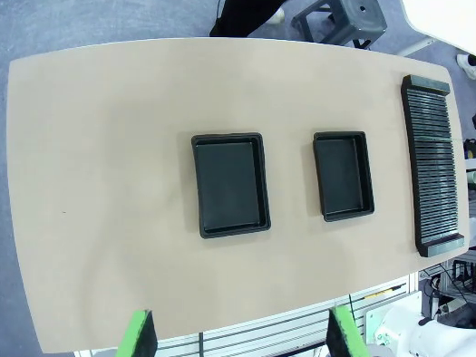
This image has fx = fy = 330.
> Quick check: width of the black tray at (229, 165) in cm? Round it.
13 cm
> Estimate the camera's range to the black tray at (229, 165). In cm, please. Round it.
63 cm
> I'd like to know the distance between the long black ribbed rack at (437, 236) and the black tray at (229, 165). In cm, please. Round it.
60 cm
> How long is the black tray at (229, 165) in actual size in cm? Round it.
19 cm
